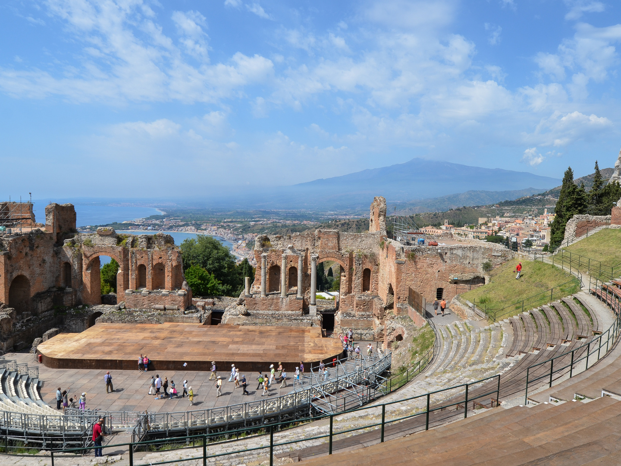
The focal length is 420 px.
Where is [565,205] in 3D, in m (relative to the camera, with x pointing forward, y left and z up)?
(37.14, -22.94, 2.48)

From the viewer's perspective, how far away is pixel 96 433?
42.6ft

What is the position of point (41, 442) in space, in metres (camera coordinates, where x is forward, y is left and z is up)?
(14.13, 9.12, -7.08)

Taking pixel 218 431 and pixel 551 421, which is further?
pixel 218 431

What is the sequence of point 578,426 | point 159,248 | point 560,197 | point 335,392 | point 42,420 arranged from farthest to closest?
point 560,197
point 159,248
point 335,392
point 42,420
point 578,426

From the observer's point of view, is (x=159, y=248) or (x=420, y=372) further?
(x=159, y=248)

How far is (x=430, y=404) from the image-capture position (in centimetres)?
1189

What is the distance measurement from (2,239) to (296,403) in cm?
2473

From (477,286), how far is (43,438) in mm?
22336

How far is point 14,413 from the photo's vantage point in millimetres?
14271

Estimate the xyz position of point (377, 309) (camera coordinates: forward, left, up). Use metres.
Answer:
(28.32, -4.59, -5.21)

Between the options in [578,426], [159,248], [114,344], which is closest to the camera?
[578,426]

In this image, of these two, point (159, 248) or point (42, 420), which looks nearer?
point (42, 420)

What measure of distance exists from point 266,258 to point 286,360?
35.8 feet

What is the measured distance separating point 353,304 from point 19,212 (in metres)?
29.2

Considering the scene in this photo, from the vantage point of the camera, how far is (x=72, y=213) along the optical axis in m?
35.0

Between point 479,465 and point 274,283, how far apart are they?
1111 inches

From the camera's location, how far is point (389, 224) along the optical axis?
40.8 m

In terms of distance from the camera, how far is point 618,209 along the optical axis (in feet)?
86.2

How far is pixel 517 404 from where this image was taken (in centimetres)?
941

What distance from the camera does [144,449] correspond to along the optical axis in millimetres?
14573

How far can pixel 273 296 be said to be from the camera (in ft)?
99.3

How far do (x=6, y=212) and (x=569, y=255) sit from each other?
4180cm
